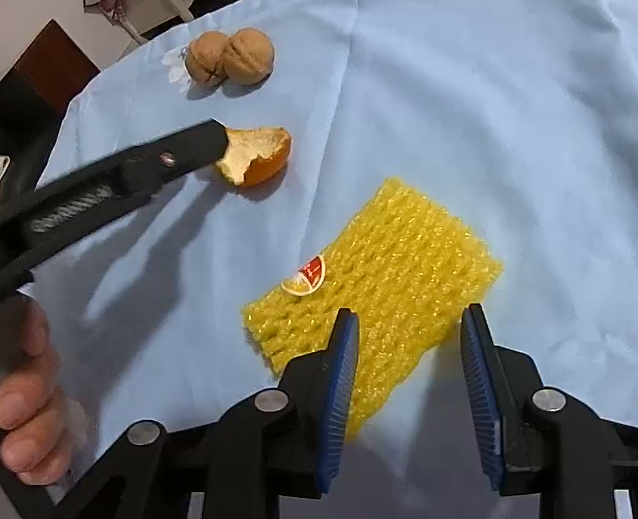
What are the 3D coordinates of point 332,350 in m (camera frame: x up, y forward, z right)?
(-0.022, 0.105, 0.003)

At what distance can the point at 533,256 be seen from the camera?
126 millimetres

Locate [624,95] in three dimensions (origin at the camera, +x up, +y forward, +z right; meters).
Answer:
(0.059, 0.122, 0.111)

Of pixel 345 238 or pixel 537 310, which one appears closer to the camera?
pixel 537 310

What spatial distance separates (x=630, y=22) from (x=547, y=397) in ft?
0.54

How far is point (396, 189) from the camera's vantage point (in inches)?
5.97

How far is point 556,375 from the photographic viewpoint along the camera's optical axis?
0.11 meters

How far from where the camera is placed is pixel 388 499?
0.12 metres

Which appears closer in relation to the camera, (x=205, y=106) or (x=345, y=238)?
(x=345, y=238)

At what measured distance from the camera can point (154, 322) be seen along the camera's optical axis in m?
0.20

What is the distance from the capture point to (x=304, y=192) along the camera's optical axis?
7.48 inches

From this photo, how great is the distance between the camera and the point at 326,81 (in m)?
0.22

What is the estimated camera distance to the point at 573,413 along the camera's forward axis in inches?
2.69

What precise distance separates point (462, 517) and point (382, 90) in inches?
7.06

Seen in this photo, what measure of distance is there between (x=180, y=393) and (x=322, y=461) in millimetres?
122

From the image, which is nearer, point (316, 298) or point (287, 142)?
point (316, 298)

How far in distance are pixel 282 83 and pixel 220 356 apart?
6.00 inches

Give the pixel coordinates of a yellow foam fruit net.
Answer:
[377,279]
